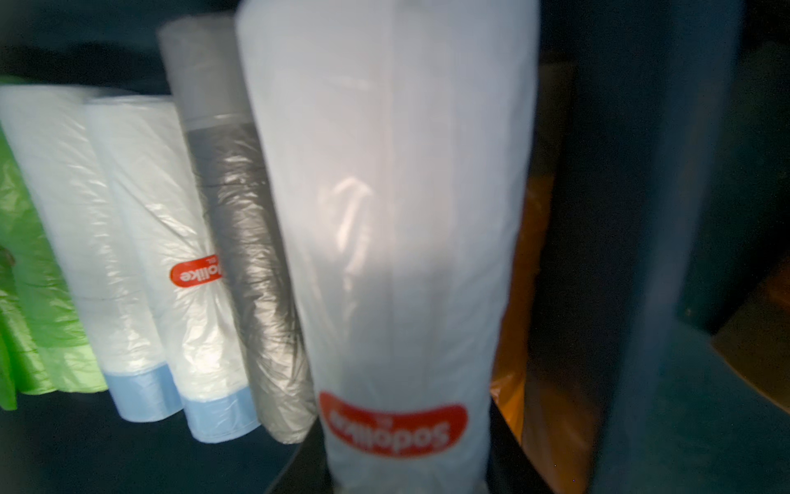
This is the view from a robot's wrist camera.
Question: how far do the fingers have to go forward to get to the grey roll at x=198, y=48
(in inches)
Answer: Looks like 1.6 in.

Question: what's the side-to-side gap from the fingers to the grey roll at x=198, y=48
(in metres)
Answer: Around 0.068 m to the left.

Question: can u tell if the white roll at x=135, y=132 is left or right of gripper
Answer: Left for the white roll at x=135, y=132.

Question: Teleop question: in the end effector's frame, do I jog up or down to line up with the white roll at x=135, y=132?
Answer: It's up.

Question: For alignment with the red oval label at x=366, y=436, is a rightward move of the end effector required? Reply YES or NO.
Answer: NO

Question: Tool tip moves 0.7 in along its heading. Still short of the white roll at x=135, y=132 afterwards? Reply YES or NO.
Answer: YES

